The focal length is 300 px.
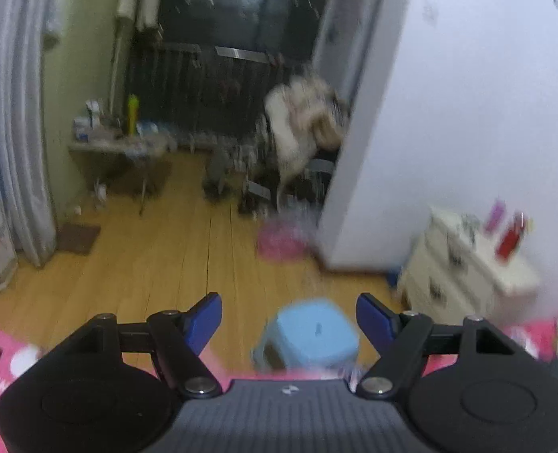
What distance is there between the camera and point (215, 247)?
1.584m

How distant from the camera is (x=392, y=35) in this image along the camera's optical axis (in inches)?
40.33

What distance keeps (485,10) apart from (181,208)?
2.093m

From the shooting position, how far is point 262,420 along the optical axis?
0.163 ft

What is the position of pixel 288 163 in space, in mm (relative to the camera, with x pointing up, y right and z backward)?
(327, 47, -1521)

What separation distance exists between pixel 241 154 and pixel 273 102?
0.396 m

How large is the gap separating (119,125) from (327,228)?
53.94 inches

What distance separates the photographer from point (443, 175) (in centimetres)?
132.1

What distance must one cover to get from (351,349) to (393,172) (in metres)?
0.828

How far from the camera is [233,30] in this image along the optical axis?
2.300 metres

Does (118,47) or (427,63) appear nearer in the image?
(427,63)

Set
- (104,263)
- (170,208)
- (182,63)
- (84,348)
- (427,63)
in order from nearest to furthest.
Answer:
(84,348) < (427,63) < (104,263) < (170,208) < (182,63)

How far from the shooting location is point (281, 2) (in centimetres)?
217.7

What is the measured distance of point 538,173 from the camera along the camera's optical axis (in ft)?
3.202

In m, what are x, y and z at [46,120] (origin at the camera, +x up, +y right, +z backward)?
(0.551, -1.215, -1.121)

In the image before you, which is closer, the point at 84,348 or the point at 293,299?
the point at 84,348

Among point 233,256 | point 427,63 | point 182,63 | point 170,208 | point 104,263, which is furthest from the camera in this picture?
point 182,63

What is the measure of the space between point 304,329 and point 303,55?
2484 mm

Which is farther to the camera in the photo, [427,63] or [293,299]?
[293,299]

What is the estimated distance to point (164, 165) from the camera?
7.709ft

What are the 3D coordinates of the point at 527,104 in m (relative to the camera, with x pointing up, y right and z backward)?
(0.616, 1.229, -0.999)

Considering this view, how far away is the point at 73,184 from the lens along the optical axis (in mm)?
1525

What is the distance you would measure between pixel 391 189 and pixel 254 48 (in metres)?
1.975
